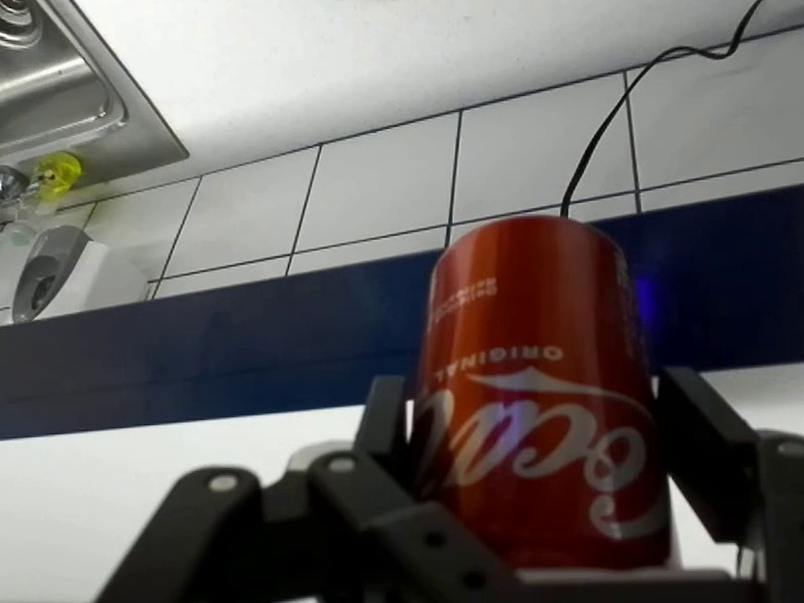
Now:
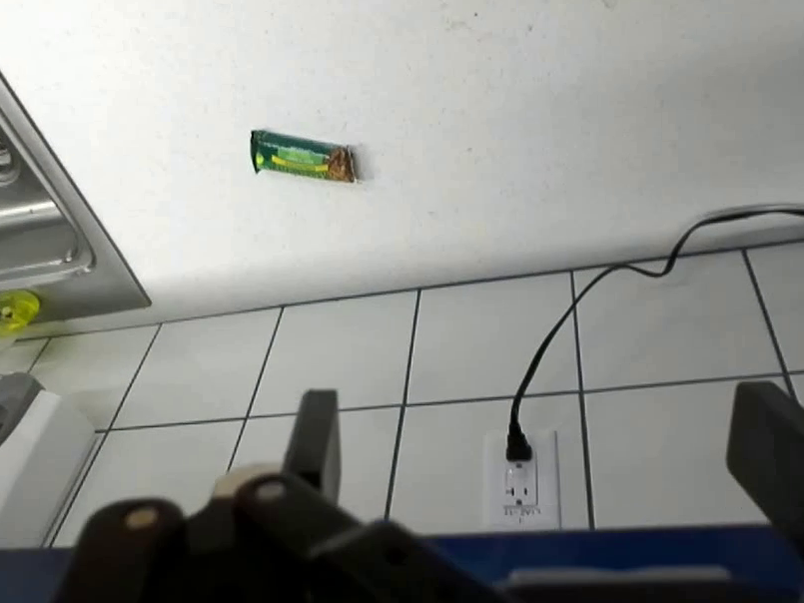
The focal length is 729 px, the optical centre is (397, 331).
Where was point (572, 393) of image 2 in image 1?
[627, 194]
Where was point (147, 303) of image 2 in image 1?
[185, 155]
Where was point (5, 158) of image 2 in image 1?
[26, 17]
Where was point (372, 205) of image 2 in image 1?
[401, 15]
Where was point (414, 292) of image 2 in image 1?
[456, 113]
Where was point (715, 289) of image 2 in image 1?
[787, 69]
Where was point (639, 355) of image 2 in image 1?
[701, 148]
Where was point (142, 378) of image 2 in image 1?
[187, 230]
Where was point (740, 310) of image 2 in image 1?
out of view
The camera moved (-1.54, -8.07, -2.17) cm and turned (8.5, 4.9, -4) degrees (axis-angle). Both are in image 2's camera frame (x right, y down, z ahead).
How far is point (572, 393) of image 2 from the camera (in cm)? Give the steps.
Same point in image 1: (627, 194)
Lens distortion: small
Corrected for the turn = (627, 194) rotated by (-8.5, -4.9, 4) degrees = (562, 319)
Shift in y = 319 - 393 = -74 px
Pixels from centre = 319 - 331 = -12 px
Depth = (focal length * move down - pixels from centre * move ahead) / shift = (729 * (-8.07) - (-12) * (-2.17)) / (-74) = (-5883.03 - 26.04) / (-74) = -5909.07 / (-74) = 79.9 cm
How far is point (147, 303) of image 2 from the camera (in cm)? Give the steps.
Same point in image 1: (185, 155)
Lens distortion: small
Corrected for the turn = (185, 155) rotated by (-8.5, -4.9, 4) degrees = (131, 247)
Shift in y = 247 - 303 = -56 px
Pixels from centre = 247 - 331 = -84 px
Depth = (focal length * move down - pixels from centre * move ahead) / shift = (729 * (-8.07) - (-84) * (-2.17)) / (-56) = (-5883.03 - 182.28) / (-56) = -6065.31 / (-56) = 108.3 cm
